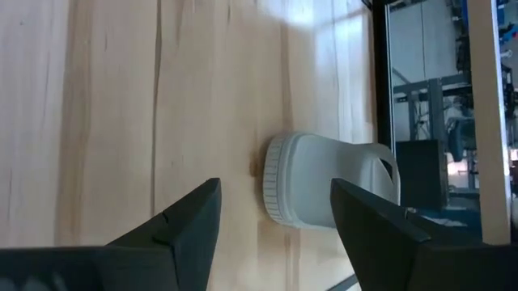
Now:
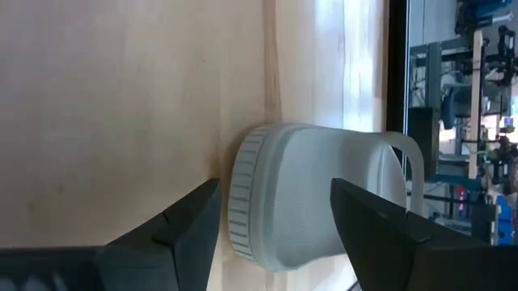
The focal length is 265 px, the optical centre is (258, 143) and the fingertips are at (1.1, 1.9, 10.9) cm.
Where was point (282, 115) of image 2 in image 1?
[293, 128]
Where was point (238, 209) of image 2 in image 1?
[269, 191]
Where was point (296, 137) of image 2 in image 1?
[302, 141]
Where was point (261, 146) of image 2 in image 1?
[281, 149]
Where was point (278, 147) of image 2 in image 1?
[291, 148]
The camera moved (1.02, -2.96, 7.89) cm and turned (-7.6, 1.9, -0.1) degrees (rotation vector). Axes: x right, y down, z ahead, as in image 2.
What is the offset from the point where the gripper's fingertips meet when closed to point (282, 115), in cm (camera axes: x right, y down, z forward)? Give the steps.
Match in image 1: (293, 128)
Lens distortion: small
Corrected for the turn = (293, 128) rotated by (7.6, -1.9, 0.1) degrees = (285, 92)
Disparity in y = 92 - 115 = -23 px
Pixels from centre = 92 - 143 = -51 px
Depth = (focal length * move down - pixels from centre * move ahead) / disparity = (265 * (-2.96) - (-51) * 7.89) / (-23) = (-784.4 - (-402.39)) / (-23) = -382.01 / (-23) = 16.6 cm
Right of the camera = (x - centre x) * depth / focal length = (282 - 258) * 16.6 / 265 = 1.5 cm
Down from the camera = (y - centre y) * depth / focal length = (115 - 143) * 16.6 / 265 = -1.8 cm
Offset = (right, down, depth) - fingertips = (1.5, -1.8, 16.6) - (1.1, 1.9, 10.9) = (0.4, -3.7, 5.7) cm
Between the fingers? no
